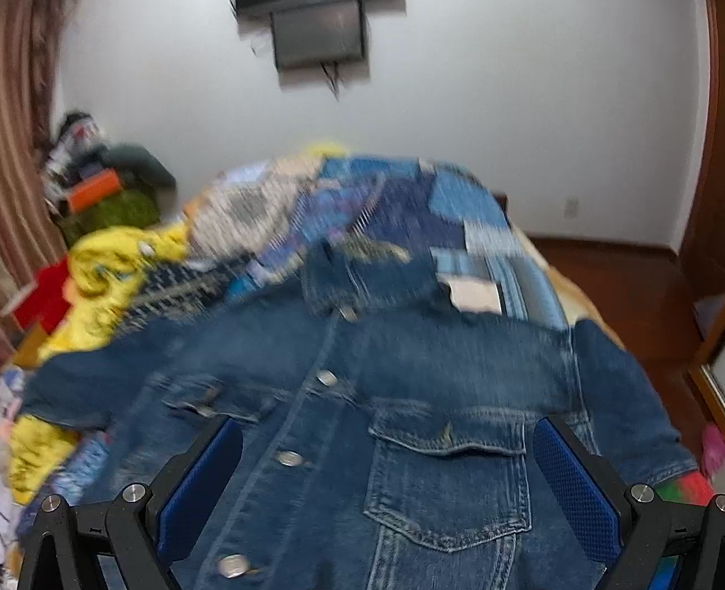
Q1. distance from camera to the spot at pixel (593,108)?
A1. approximately 123.3cm

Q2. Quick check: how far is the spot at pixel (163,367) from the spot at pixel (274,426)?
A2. approximately 21.3cm

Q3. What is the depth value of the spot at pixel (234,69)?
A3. approximately 130.7cm

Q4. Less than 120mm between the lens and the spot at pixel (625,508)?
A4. yes

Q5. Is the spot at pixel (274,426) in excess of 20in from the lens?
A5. no

